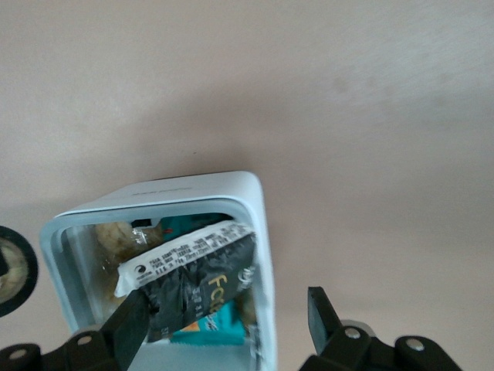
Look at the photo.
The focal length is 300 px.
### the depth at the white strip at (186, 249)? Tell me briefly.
From the lens, the white strip at (186, 249) is about 162 mm away.

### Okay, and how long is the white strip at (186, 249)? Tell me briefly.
Lengthwise, the white strip at (186, 249) comes in at around 73 mm.

